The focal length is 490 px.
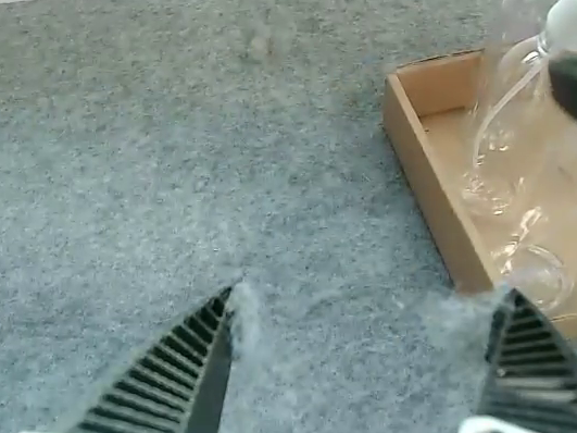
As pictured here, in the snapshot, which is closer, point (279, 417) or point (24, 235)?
point (279, 417)

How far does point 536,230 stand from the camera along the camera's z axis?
0.263 metres

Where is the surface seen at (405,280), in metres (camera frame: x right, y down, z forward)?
(0.060, 0.032, 0.253)

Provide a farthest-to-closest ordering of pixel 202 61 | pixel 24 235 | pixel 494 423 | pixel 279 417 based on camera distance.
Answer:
1. pixel 202 61
2. pixel 24 235
3. pixel 279 417
4. pixel 494 423

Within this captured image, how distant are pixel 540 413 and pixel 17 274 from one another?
0.267m

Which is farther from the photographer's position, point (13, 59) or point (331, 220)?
point (13, 59)

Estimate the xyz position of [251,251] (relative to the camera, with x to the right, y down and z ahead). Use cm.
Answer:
(-2.0, 1.9, 26.6)

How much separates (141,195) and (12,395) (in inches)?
4.92

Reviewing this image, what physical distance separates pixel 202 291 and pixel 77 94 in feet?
0.610

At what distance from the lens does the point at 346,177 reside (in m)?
0.290

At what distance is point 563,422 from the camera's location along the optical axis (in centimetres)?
8.0

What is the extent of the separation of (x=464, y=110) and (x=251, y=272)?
16.6 cm

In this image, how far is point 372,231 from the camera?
0.269 meters

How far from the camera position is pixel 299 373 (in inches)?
9.04

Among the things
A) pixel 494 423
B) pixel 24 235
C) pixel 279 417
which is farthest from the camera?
pixel 24 235

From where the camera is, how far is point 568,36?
0.589ft

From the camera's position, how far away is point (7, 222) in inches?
11.30

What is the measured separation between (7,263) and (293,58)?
0.747 feet

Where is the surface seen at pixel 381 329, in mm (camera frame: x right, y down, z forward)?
(45, 54, 239)

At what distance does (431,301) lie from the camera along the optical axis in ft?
0.805

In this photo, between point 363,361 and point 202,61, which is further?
point 202,61

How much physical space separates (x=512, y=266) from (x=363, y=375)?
0.311ft

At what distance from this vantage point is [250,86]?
1.108ft
